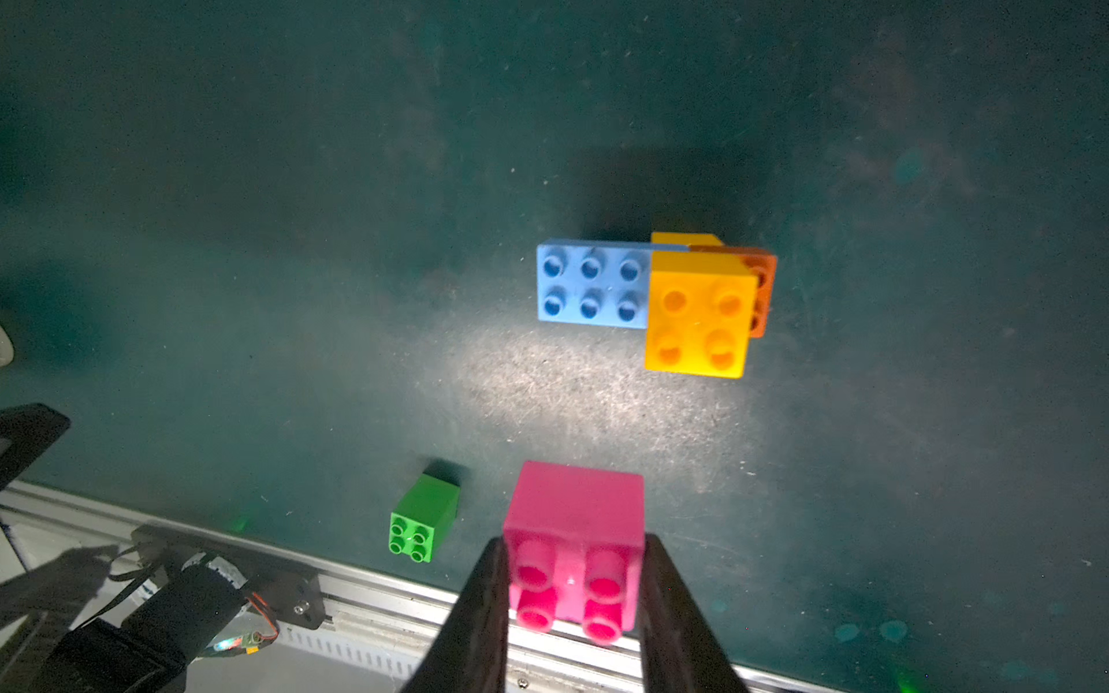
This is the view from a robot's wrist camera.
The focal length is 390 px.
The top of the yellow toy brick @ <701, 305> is 4 in above the tabletop.
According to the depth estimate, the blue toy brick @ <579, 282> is 7 in from the camera.
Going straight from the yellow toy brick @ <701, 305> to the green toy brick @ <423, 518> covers 9 in.
